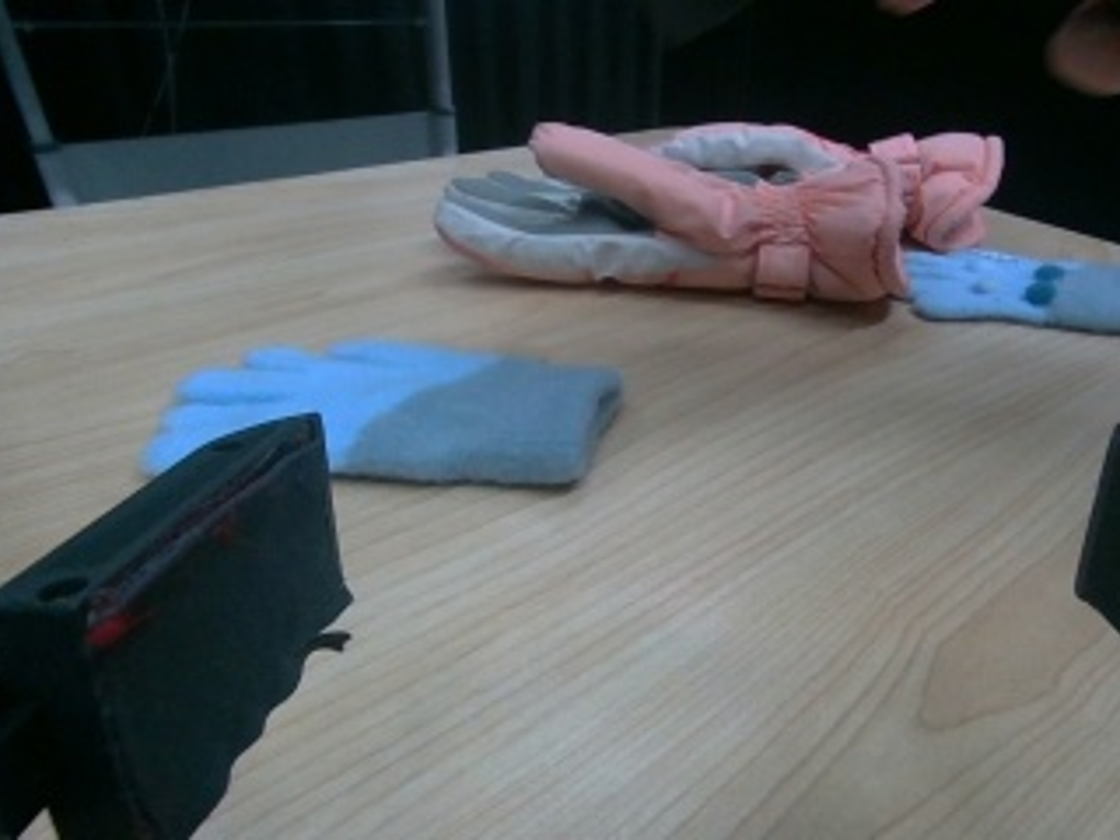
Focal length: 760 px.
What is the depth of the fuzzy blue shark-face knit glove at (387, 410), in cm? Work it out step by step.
Real size ≈ 13.4 cm
Edge pixels: (178, 402), (612, 420)
Size in the image = sqrt((612 - 178)^2 + (420 - 402)^2) = 434 px
Depth = focal length * real size / size in the image = 760 * 13.4 / 434 = 23.5 cm
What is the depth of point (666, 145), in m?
0.38
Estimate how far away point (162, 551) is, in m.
0.06
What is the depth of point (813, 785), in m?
0.14
